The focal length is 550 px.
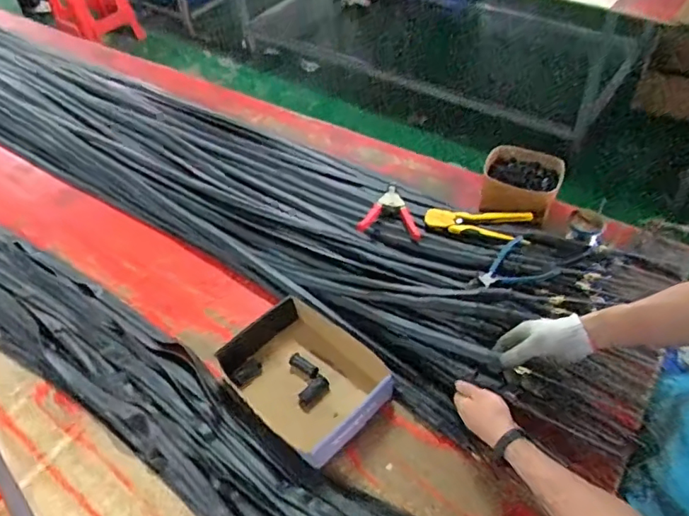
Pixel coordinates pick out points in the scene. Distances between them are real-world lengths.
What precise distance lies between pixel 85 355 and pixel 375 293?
0.536 meters

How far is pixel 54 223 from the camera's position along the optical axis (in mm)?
1240

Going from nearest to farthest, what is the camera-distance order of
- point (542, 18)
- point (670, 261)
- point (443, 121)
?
point (670, 261), point (542, 18), point (443, 121)

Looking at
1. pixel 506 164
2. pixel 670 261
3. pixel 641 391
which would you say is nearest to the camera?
pixel 641 391

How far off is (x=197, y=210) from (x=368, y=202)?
387mm

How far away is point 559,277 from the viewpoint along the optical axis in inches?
35.43

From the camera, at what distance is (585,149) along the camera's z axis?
2.421 metres

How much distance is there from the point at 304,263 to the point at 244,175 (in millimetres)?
316

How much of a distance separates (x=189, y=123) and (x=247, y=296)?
57.7 centimetres

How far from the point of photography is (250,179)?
125.5cm

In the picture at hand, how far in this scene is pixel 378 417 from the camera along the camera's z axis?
88.0cm

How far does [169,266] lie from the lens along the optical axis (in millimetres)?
1140

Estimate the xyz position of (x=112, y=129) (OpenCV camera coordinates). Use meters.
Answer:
(-0.605, -0.334, 1.427)

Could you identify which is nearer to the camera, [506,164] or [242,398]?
[242,398]

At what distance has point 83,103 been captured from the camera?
1.510 m

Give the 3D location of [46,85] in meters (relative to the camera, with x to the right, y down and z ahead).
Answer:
(-0.868, -0.503, 1.595)

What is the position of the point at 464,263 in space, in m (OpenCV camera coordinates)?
(0.222, 0.010, 1.015)

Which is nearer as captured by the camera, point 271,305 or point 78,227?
point 271,305

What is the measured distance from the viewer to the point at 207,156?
1.324 meters

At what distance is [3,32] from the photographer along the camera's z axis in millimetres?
1841

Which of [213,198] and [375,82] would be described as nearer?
[213,198]

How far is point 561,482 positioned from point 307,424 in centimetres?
39.2

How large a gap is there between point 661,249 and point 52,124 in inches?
58.49
